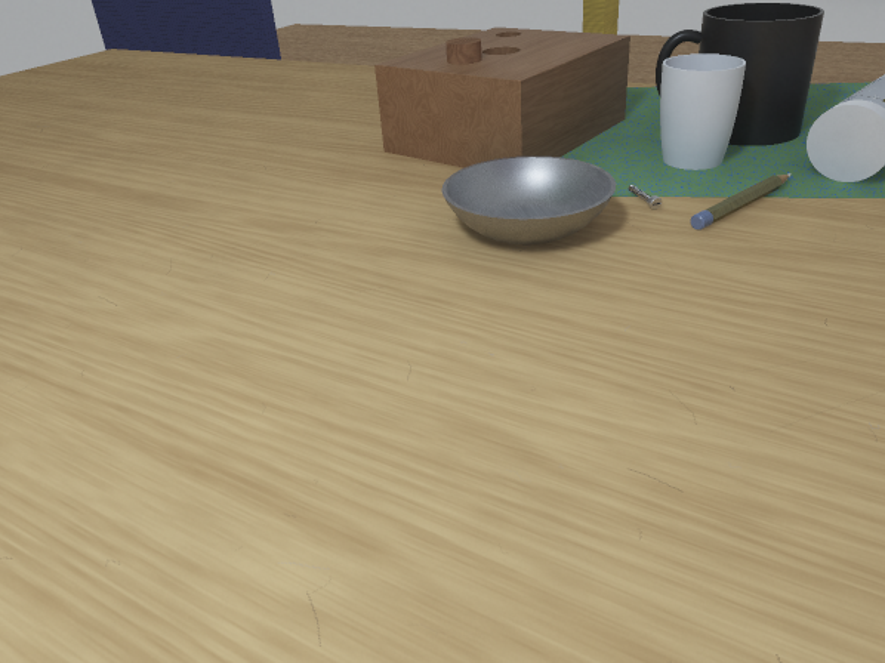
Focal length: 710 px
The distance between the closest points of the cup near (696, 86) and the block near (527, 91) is 7.0 cm.
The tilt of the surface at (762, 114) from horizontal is 90°.
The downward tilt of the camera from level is 32°.
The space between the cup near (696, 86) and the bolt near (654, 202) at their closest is 6.4 cm.
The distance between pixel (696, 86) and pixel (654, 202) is 10.3 cm.
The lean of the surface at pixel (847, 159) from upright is 0°.
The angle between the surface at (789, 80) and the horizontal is 90°.
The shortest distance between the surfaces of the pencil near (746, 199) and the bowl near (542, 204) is 5.6 cm.
